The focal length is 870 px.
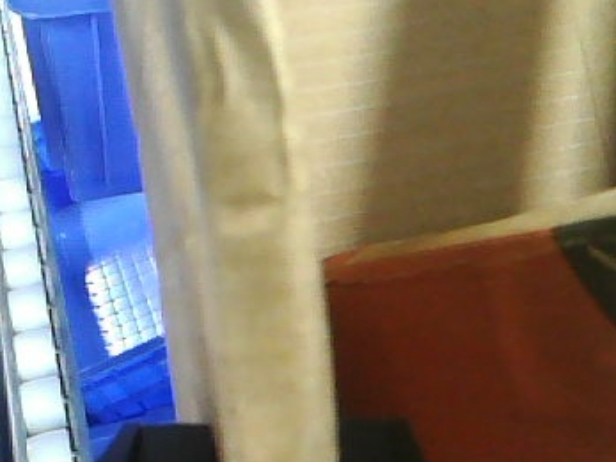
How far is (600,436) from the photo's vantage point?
0.122 metres

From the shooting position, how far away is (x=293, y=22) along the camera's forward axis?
282 mm

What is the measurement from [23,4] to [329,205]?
351 mm

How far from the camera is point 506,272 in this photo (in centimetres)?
12.6

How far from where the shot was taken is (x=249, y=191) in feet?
0.280

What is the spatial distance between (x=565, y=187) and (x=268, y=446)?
0.235m

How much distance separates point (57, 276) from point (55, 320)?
0.033m

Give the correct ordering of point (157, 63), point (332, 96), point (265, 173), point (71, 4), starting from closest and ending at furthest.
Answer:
point (265, 173), point (157, 63), point (332, 96), point (71, 4)

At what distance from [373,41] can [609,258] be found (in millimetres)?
193

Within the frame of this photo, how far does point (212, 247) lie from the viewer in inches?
3.45

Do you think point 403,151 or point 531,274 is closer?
point 531,274

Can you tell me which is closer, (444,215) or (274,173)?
(274,173)

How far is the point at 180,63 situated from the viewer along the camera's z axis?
0.093m

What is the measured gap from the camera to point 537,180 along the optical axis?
297 millimetres

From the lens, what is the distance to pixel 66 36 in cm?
55.5

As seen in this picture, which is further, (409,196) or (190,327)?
(409,196)

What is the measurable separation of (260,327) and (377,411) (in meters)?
0.102

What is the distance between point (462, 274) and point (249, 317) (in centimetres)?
6.1

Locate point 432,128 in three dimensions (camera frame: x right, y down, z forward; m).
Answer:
(0.040, -0.033, 0.289)

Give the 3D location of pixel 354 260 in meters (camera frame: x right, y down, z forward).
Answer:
(0.010, 0.006, 0.191)

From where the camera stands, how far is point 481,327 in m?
0.138

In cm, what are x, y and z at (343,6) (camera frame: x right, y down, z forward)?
(1.1, -7.3, 28.7)

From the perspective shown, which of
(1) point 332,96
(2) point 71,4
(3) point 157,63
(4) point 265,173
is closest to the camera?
(4) point 265,173
